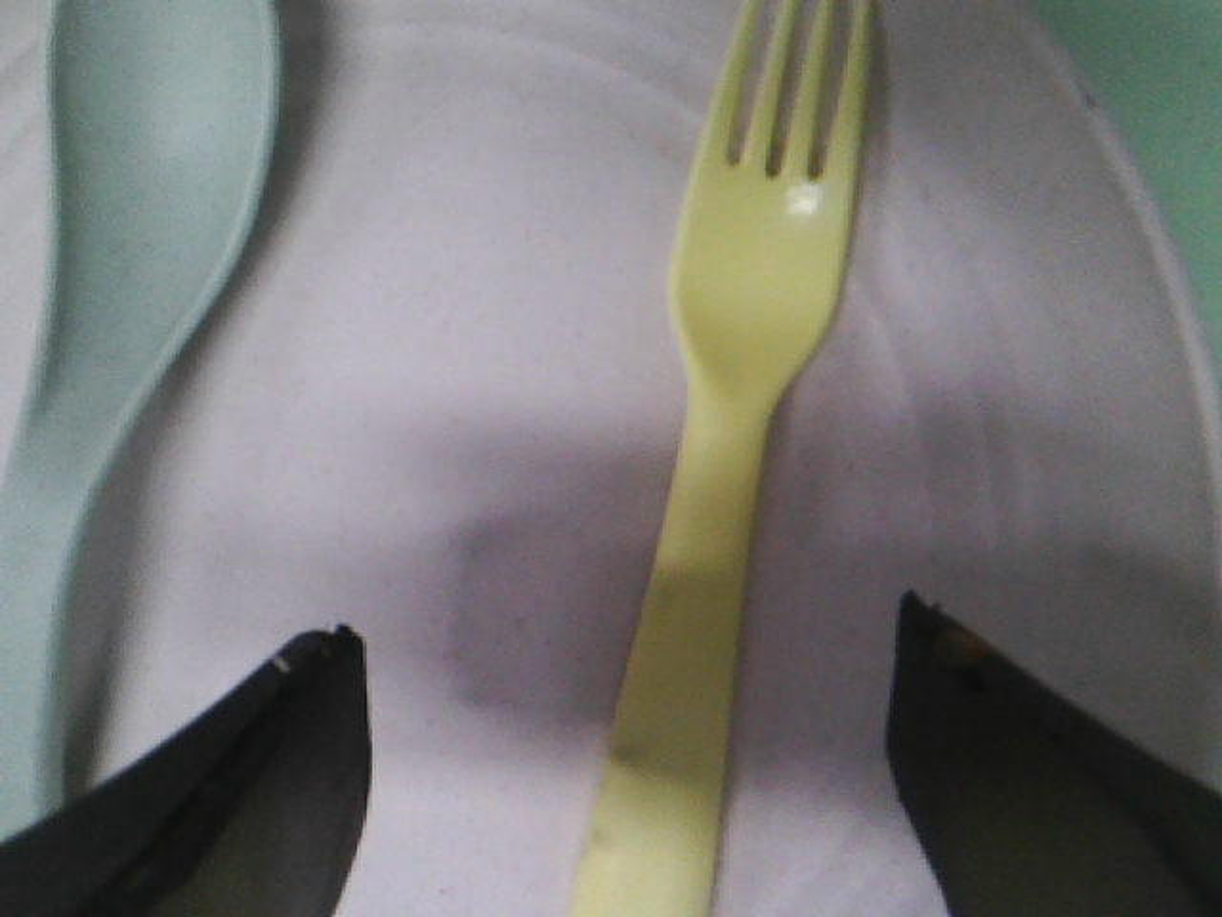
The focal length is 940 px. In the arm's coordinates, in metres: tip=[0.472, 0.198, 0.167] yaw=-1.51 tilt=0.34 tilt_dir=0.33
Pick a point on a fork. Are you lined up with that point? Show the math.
Fork: at (736, 478)
Where the gripper would land: (643, 641)
Offset right in the image ≈ 0.014 m
Offset up in the image ≈ 0.024 m
Image right, in the arm's axes = (cos(yaw), sin(yaw)) = (cos(-1.51), sin(-1.51)) = (0.061, -0.998)
Image up, in the arm's axes = (-sin(yaw), cos(yaw)) = (0.998, 0.061)
Move = offset right * image right + offset up * image up = 0.014 * (0.061, -0.998) + 0.024 * (0.998, 0.061) = (0.025, -0.013) m
Goal = tip + move = (0.472, 0.198) + (0.025, -0.013) = (0.497, 0.185) m
Distance to move = sqrt(0.025^2 + (-0.013)^2) = 0.028 m
Lined up (within 0.02 m)? 0.028 >= 0.02, so no
